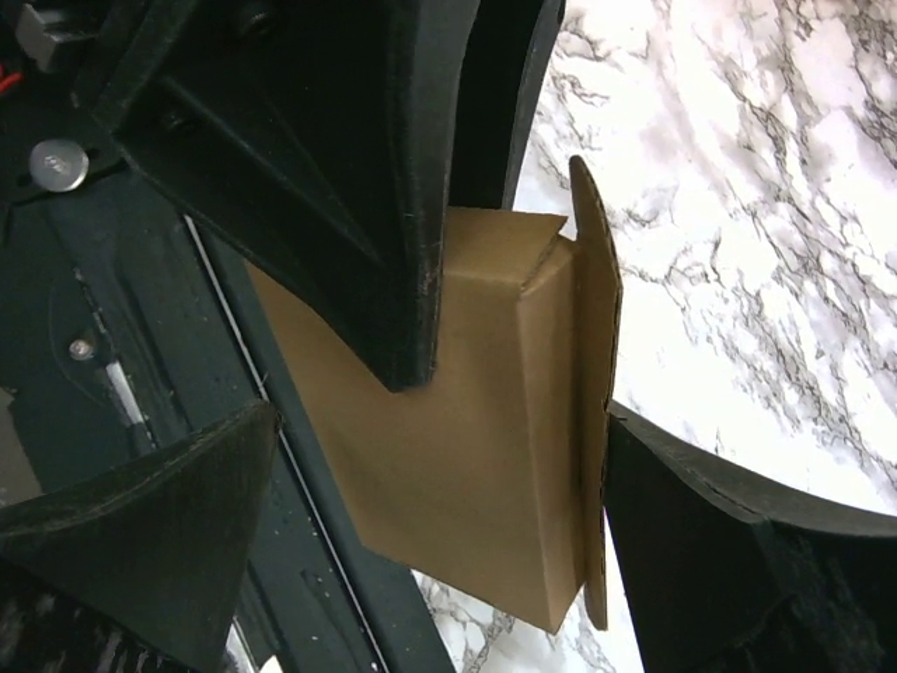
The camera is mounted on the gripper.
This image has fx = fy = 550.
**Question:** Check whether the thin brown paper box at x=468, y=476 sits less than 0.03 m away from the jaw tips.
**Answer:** yes

